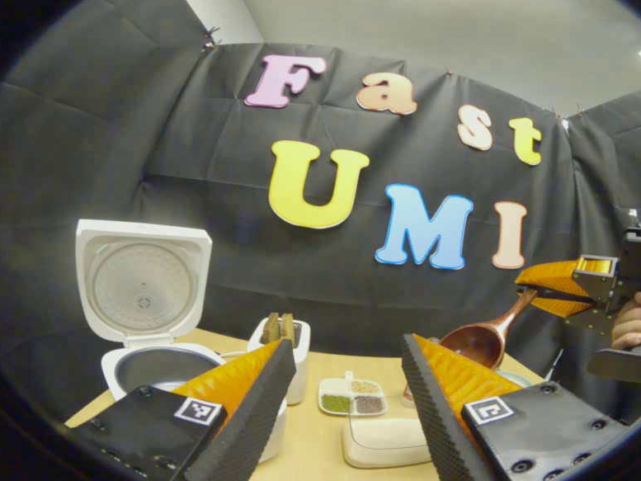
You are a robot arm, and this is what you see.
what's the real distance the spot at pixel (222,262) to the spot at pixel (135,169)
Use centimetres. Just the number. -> 50.1
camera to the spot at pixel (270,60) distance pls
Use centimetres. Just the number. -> 87.8
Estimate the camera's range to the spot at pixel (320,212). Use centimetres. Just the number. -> 92.2
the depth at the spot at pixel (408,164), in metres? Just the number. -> 0.911
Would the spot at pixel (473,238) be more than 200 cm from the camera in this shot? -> No.
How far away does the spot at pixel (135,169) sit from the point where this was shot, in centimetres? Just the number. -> 70.2
